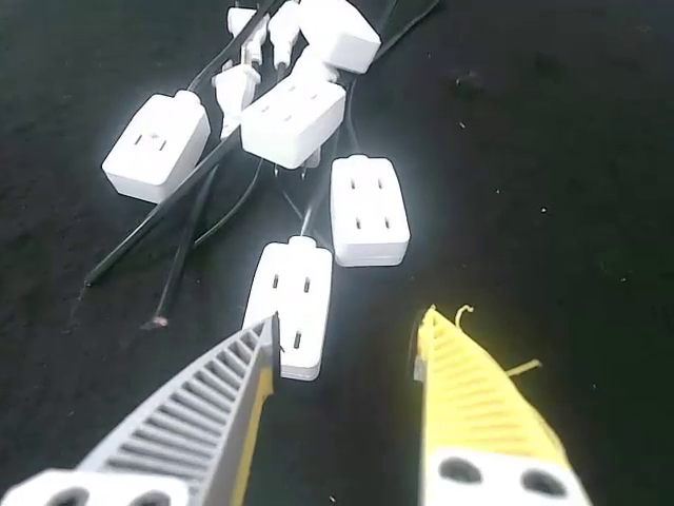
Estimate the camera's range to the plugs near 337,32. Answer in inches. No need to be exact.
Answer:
Approximately 10in.
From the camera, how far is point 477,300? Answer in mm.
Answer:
Approximately 205mm.
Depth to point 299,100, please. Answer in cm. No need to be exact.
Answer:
Approximately 22cm.
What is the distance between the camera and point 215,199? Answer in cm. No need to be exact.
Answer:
Approximately 22cm.
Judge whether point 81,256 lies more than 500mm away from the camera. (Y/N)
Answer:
N.
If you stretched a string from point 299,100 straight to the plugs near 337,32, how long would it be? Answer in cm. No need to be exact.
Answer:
Approximately 6cm.
